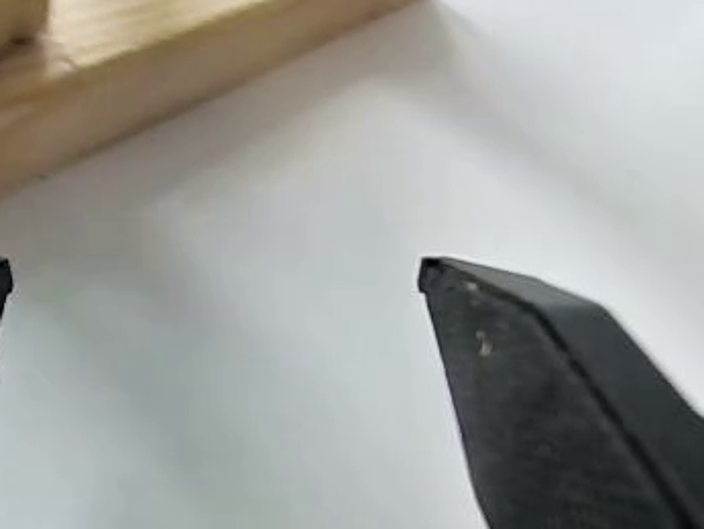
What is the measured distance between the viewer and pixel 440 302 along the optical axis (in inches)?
3.90

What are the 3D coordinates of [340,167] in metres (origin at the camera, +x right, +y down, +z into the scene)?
(-0.003, -0.026, 0.169)

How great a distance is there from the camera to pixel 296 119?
17.3cm

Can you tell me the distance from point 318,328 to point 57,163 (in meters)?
0.069

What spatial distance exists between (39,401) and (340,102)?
0.121m

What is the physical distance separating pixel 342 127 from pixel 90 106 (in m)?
0.075

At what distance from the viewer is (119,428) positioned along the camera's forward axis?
10.7 centimetres

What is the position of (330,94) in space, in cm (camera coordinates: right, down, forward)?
(-0.7, -5.1, 18.5)

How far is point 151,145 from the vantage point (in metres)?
0.144

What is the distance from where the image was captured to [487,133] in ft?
0.674

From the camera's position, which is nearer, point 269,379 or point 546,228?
point 269,379

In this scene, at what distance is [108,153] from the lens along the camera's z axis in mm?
138

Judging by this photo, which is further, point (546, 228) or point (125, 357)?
point (546, 228)

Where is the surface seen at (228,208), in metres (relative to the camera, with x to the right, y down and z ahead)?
(-0.029, -0.013, 0.144)

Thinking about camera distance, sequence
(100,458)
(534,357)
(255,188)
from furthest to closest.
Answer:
(255,188) → (100,458) → (534,357)

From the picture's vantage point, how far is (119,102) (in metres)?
0.134

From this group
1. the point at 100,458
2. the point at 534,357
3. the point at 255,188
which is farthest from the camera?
the point at 255,188

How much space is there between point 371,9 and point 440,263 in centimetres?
14.0

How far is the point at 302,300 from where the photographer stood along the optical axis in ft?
0.456

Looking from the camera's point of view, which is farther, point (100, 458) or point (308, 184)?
point (308, 184)

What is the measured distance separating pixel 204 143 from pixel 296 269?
4.1cm

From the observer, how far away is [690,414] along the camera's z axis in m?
0.065

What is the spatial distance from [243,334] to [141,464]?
3.4cm
